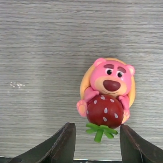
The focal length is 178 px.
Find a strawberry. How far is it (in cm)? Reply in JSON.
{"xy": [107, 100], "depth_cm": 13.9}
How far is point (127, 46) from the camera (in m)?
0.174
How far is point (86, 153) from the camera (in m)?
0.200
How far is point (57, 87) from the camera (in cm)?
18.3
